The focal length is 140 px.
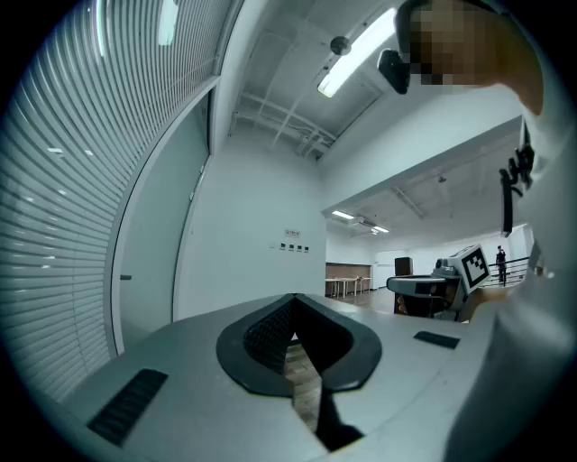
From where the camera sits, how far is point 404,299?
208mm

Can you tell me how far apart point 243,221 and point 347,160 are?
6.137 feet

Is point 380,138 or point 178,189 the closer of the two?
point 178,189

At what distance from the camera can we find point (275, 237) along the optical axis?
74.91 inches

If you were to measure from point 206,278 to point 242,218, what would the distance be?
860 mm

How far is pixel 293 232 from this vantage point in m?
2.052

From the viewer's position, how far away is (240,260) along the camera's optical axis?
1.625 metres

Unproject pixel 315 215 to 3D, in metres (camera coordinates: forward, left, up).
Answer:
(2.316, -0.448, 0.259)

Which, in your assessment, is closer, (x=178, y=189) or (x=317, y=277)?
(x=178, y=189)

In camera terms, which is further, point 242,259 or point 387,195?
point 387,195

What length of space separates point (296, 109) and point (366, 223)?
418.9 centimetres

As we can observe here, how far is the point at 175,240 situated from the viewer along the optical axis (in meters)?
1.057

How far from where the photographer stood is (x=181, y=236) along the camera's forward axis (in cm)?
117.9

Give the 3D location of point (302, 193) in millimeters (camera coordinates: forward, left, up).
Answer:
(2290, -229, 632)

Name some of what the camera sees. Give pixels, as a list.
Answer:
- door [154, 263]

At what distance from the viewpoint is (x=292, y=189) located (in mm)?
2218

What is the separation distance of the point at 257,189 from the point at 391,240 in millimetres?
6274

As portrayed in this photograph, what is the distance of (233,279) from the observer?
5.060ft
